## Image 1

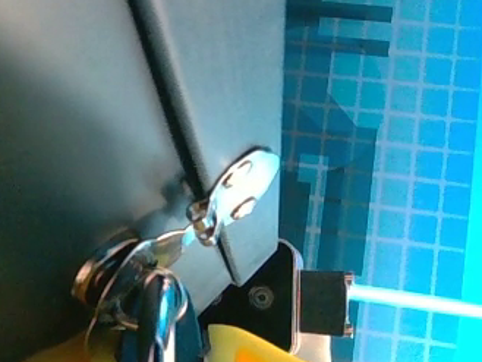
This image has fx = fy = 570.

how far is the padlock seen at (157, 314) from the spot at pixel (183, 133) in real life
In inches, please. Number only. 1.0
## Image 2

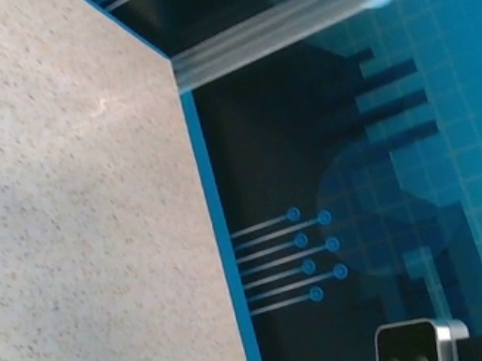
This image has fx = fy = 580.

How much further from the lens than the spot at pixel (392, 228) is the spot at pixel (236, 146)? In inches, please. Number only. 5.0
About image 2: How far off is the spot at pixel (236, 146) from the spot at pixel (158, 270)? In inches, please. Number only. 12.2
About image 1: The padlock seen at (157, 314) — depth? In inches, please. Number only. 2.8
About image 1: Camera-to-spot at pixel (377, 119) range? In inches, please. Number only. 28.3
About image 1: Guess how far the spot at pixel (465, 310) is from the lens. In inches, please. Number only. 27.3
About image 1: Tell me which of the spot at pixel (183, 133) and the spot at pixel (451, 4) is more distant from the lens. spot at pixel (451, 4)
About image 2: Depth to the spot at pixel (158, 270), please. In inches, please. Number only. 23.1
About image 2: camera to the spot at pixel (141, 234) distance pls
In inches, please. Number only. 23.0
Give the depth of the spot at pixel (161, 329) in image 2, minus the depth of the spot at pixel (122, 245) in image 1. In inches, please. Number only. 18.5
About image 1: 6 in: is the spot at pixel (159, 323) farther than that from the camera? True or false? false
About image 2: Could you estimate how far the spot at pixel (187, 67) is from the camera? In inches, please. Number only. 34.4
